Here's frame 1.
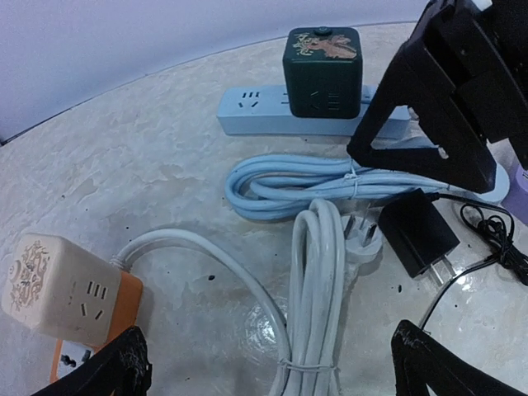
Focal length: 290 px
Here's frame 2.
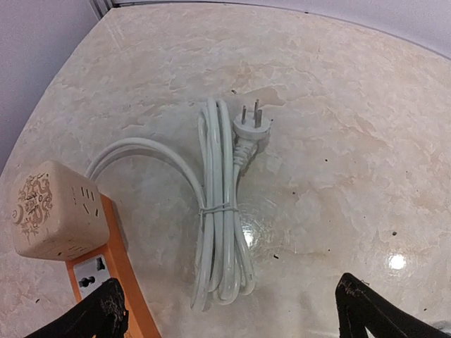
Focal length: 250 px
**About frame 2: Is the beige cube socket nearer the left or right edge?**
left

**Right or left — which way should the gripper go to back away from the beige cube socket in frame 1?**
right

